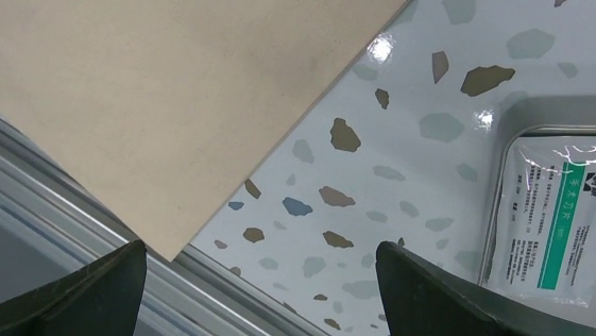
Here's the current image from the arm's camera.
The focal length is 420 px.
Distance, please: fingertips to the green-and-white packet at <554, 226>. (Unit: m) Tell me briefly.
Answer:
0.143 m from the fingertips.
